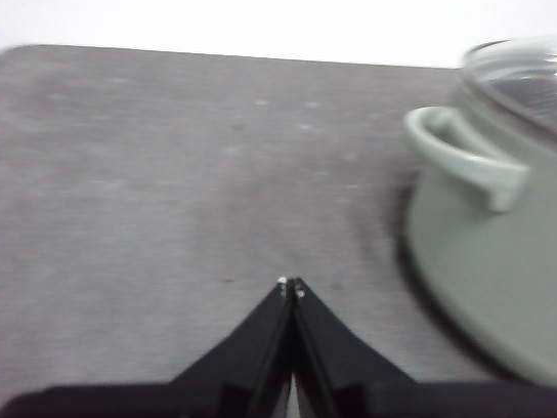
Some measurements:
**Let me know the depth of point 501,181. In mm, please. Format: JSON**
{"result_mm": 211}

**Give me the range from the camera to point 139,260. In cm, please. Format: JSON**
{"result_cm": 32.3}

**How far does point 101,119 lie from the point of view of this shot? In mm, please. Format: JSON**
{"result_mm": 505}

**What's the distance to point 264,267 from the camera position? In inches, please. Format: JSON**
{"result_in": 12.8}

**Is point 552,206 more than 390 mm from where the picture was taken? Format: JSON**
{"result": false}

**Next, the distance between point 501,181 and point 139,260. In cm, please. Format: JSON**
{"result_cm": 23.2}

